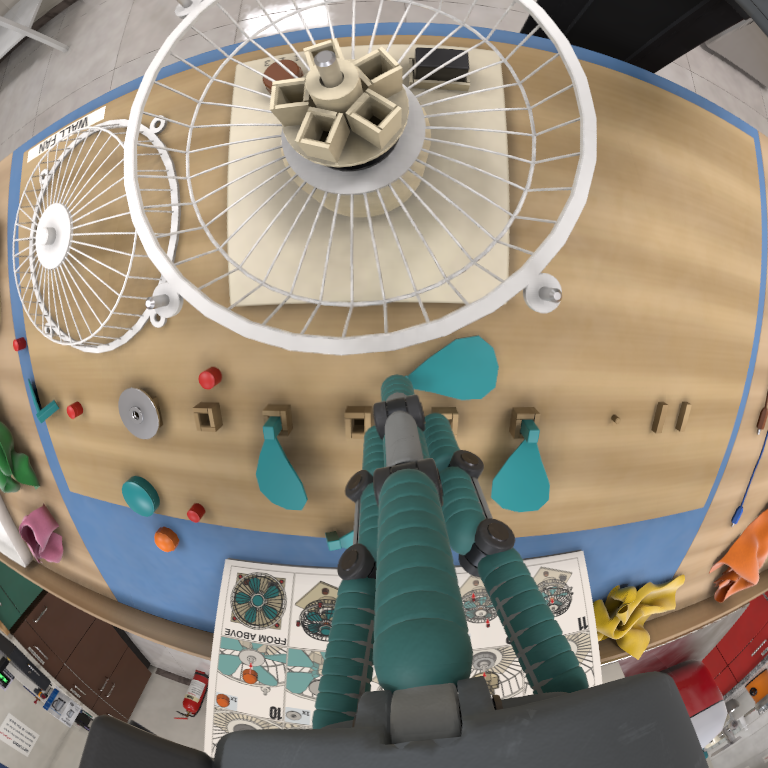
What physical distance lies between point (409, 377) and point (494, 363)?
0.222 ft

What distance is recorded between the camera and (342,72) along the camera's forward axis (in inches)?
4.08

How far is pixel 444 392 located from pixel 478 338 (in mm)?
49

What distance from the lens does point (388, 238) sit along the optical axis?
236 mm

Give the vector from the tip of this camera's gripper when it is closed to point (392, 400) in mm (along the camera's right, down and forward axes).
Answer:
(-7, -16, -37)

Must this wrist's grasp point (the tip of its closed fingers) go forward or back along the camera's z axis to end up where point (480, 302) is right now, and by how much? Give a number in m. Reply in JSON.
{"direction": "back", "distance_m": 0.027}

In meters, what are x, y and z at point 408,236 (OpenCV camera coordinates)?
(0.017, -0.102, 0.235)

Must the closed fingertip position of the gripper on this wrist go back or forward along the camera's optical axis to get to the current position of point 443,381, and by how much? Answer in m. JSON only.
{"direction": "forward", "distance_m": 0.100}

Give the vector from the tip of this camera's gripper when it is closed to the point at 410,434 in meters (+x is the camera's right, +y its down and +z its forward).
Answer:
(-0.002, -0.006, -0.057)

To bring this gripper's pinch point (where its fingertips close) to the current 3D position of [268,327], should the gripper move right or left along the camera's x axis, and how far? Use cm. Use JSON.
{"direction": "left", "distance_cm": 6.3}

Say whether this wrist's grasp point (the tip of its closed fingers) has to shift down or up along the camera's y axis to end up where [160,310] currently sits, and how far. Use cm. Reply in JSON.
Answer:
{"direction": "up", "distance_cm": 5.9}

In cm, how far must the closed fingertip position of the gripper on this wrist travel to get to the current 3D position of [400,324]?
11.5

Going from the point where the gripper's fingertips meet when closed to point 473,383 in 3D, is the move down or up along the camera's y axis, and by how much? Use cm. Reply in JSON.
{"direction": "up", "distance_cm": 2.3}

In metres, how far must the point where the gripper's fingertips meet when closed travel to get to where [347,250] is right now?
0.138

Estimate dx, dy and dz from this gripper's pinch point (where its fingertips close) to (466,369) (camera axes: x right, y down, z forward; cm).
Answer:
(5.3, -3.3, 9.8)

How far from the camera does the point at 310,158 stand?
0.471ft

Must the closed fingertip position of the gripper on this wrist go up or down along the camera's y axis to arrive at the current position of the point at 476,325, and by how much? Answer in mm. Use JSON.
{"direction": "up", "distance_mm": 67}

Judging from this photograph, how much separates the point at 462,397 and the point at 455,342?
4.4 centimetres

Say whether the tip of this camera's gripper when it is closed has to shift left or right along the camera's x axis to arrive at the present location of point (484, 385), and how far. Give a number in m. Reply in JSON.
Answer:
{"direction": "right", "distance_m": 0.069}

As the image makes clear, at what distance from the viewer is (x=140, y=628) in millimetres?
408
